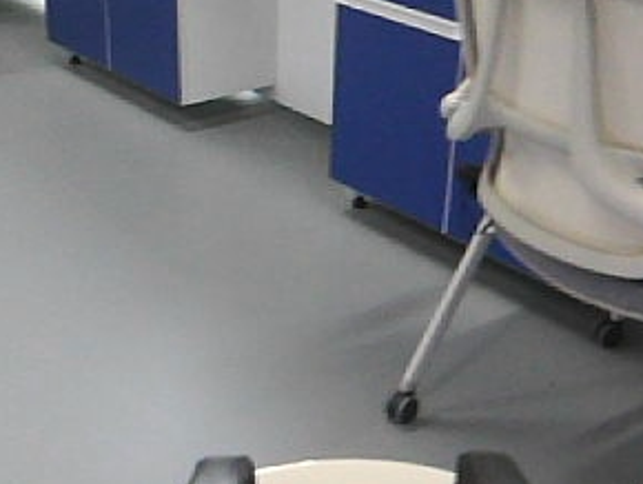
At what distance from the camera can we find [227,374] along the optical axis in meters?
2.035

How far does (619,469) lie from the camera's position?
1806 millimetres

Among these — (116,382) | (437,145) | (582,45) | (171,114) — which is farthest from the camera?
(171,114)

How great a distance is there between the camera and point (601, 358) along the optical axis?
83.66 inches

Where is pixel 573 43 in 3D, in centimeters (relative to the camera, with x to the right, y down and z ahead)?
(31.2, -24.7, 136.2)

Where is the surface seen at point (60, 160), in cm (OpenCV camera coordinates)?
(-70.0, -21.7, 296.9)

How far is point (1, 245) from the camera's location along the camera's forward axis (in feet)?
8.218

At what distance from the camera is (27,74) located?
11.925 feet

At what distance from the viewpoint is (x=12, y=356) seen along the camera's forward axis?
81.52 inches

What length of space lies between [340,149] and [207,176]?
0.458 metres

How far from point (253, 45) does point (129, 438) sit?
64.95 inches

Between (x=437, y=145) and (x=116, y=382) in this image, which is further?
(x=437, y=145)

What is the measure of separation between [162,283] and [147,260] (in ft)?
0.351

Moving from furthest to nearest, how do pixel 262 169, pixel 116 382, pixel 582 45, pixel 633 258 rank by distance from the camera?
pixel 262 169
pixel 116 382
pixel 633 258
pixel 582 45

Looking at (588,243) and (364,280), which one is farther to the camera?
(364,280)

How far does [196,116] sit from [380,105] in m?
1.016

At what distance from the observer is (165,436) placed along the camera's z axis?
6.097 ft

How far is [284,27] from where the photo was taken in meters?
3.223

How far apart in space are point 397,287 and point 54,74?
1.768 metres

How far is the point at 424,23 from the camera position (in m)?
2.278

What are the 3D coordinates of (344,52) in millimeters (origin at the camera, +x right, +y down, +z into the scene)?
(52, -430, 2493)

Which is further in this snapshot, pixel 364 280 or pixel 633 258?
pixel 364 280

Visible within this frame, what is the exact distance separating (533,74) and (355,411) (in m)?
0.742
